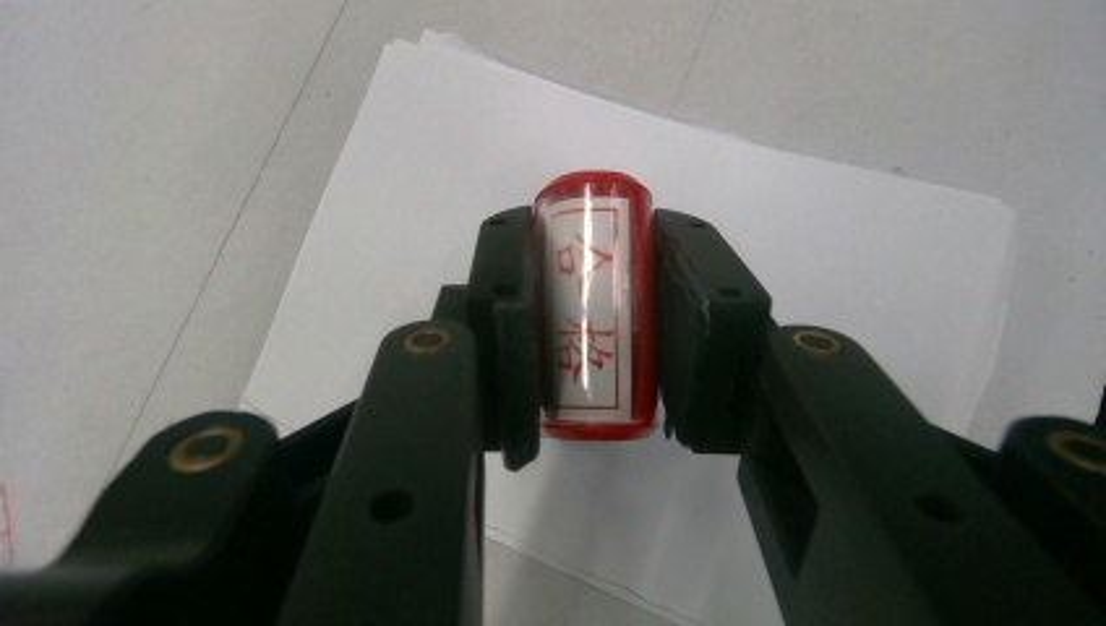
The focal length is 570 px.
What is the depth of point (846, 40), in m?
0.137
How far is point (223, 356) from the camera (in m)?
0.138
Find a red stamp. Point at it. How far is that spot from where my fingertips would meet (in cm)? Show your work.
Where the fingertips would meet: pixel (578, 288), depth ~ 10.8 cm
Red stamp: pixel (596, 322), depth ~ 10.0 cm
Ahead = object depth - fingertip depth = 10.0 - 10.8 = -0.8 cm
Right of the fingertips ~ 0.3 cm
Down from the fingertips ~ 0.6 cm
Total distance = sqrt(ahead**2 + right**2 + down**2) = sqrt((-0.8)**2 + 0.3**2 + 0.6**2) = 1.0 cm
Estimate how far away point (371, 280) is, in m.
0.136
